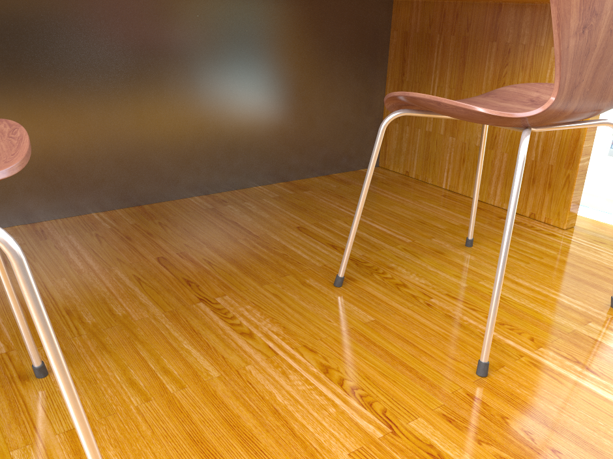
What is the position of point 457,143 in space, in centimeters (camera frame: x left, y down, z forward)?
(-46, -26, 177)

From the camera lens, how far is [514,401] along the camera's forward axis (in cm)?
84

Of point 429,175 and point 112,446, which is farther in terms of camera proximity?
point 429,175

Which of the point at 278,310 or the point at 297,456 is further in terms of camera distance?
the point at 278,310

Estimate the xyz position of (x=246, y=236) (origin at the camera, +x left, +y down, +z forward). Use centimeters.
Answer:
(14, 2, 140)

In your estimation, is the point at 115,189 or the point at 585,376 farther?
the point at 115,189

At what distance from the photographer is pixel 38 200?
142cm

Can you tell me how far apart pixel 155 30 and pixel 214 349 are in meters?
0.90

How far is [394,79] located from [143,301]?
1.22m

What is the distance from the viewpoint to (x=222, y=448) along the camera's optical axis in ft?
2.39

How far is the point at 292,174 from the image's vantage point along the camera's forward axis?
185 cm

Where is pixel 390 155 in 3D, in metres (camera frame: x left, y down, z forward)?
(-0.29, -0.26, 2.01)

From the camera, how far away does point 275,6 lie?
5.35 feet

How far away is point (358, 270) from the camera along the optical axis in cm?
124

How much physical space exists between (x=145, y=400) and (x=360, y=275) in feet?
1.82

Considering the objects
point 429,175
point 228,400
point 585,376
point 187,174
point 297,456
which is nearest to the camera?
point 297,456

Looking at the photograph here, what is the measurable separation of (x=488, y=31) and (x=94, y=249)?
119 centimetres

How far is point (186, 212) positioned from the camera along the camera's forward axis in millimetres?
1542

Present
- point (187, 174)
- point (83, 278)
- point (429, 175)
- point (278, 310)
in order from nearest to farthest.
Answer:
point (278, 310) < point (83, 278) < point (187, 174) < point (429, 175)

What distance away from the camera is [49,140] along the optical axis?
139 cm

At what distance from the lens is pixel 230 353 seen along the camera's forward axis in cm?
93

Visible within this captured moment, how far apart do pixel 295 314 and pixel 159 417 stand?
1.12 ft

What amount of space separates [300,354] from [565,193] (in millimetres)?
942
